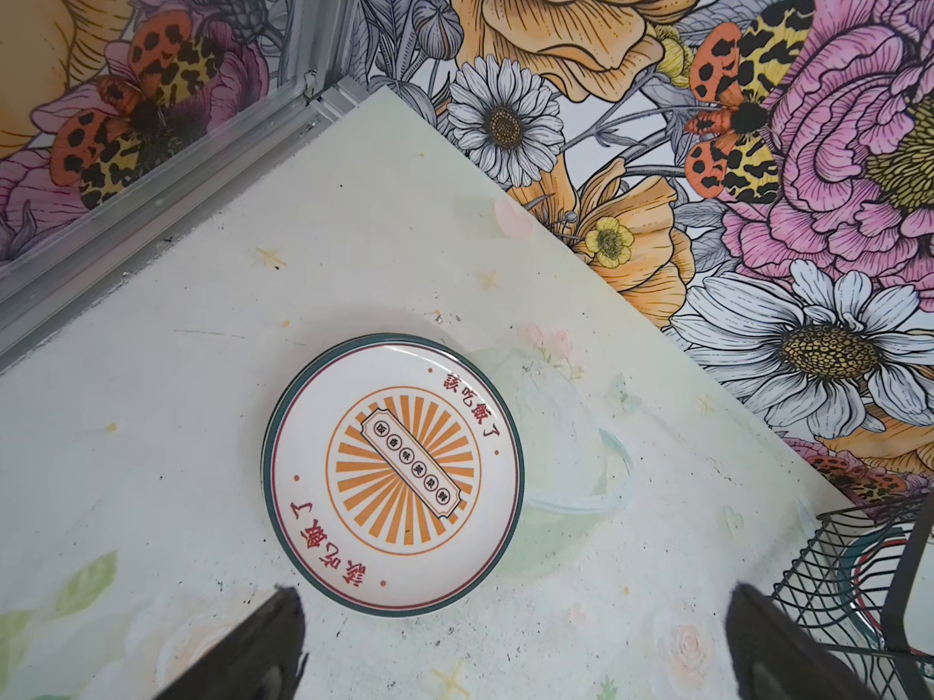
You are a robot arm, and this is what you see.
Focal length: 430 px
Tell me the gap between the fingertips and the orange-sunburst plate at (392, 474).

Looks like 229mm.

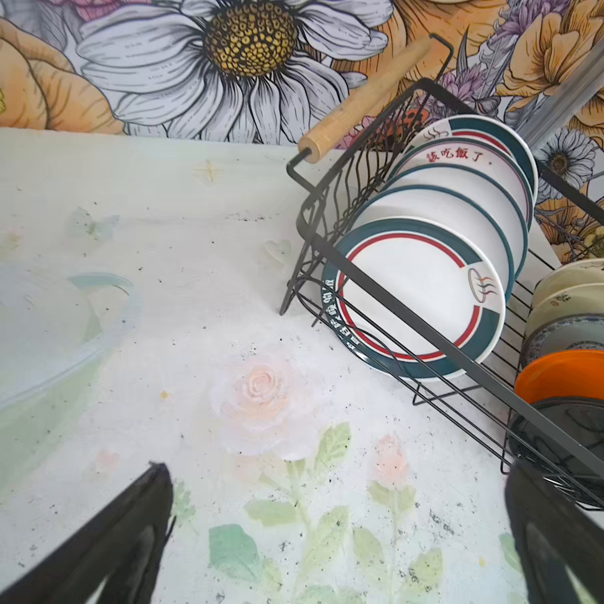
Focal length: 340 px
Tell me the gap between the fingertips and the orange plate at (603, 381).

Looks like 377mm.

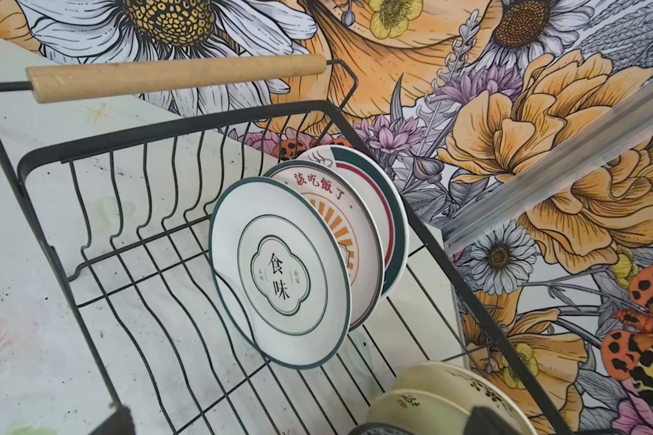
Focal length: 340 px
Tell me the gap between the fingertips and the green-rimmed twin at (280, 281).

Looks like 242mm.

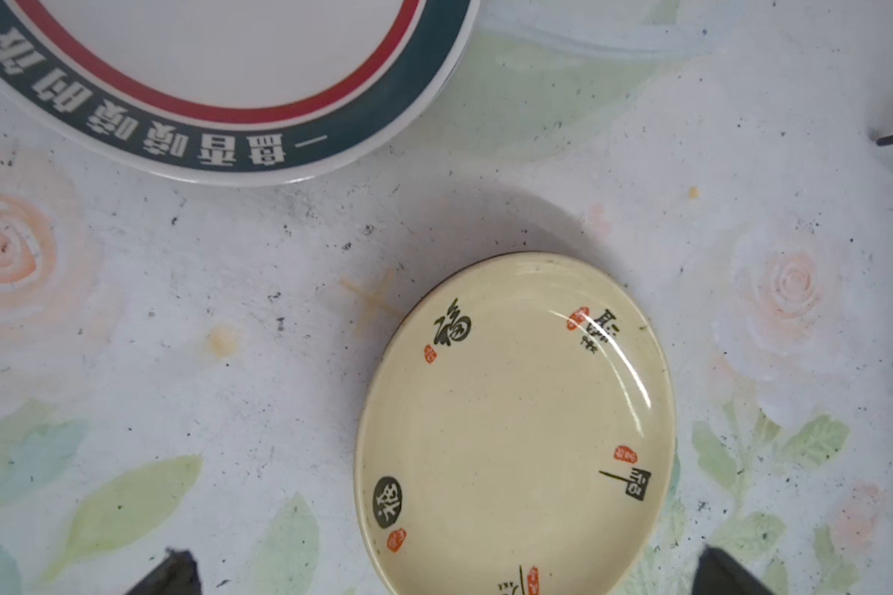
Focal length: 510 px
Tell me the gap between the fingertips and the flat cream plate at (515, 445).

Looks like 135mm.

